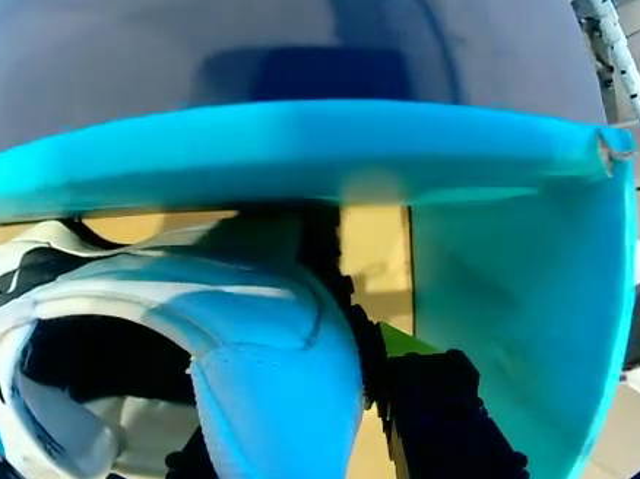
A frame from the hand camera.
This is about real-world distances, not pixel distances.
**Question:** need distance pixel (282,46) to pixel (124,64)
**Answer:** 11.5 centimetres.

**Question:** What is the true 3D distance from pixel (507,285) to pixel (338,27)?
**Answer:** 18.1 centimetres.

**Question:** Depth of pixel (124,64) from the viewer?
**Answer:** 15.8 centimetres.

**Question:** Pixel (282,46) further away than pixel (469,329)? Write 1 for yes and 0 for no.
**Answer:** 1

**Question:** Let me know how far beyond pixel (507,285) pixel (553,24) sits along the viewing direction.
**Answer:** 9.0 centimetres.

